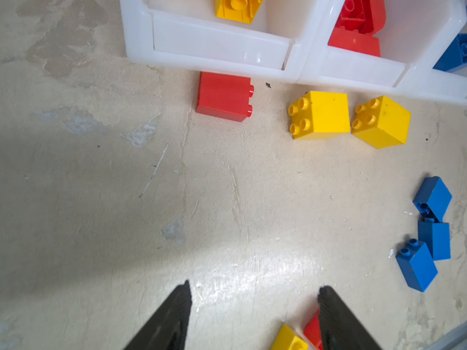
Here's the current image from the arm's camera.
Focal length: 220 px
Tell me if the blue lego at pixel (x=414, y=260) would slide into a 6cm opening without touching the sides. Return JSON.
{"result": true}
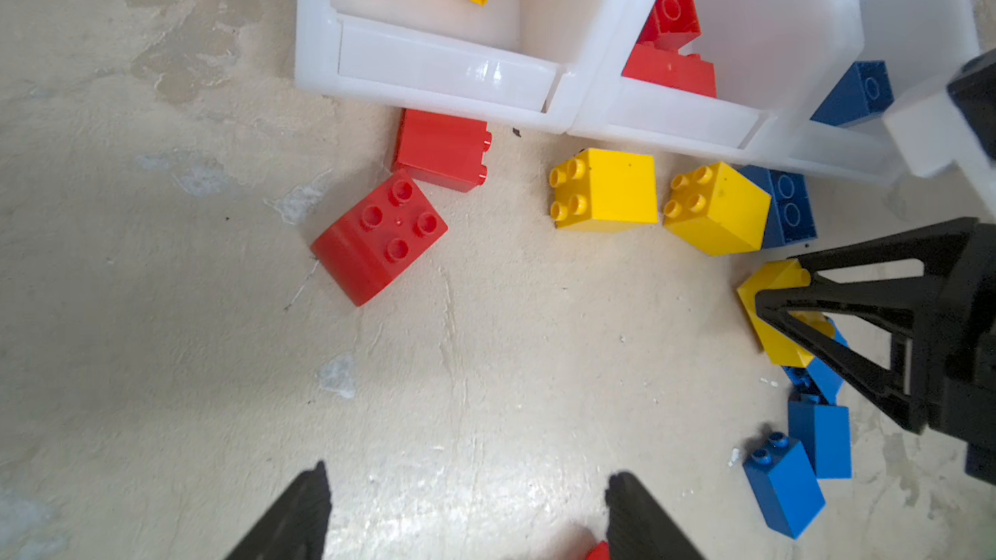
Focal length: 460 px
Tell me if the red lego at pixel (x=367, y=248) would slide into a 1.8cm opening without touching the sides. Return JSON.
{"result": false}
